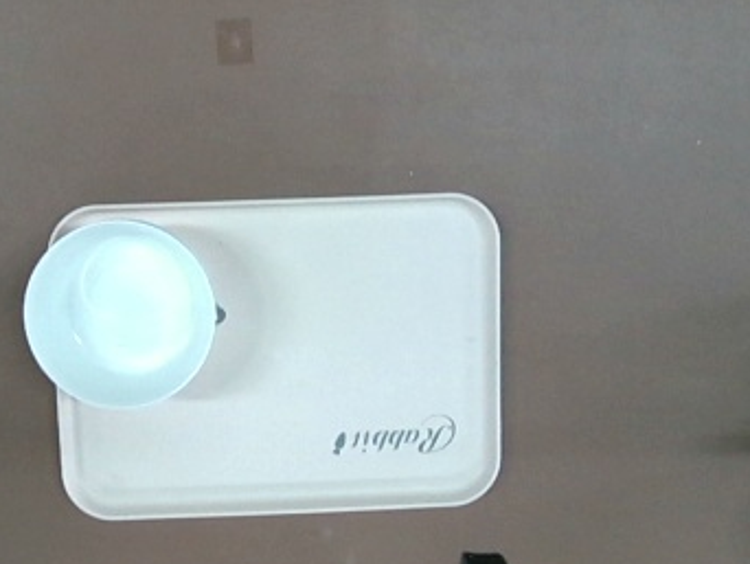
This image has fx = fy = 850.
Edge to edge, how wide is the white bowl @ (x=119, y=314)?
=> 4.7 inches
Depth reading at the white bowl @ (x=119, y=314)?
=> 22.5 inches
distance from camera to the tray @ (x=393, y=350)?
=> 23.3 inches
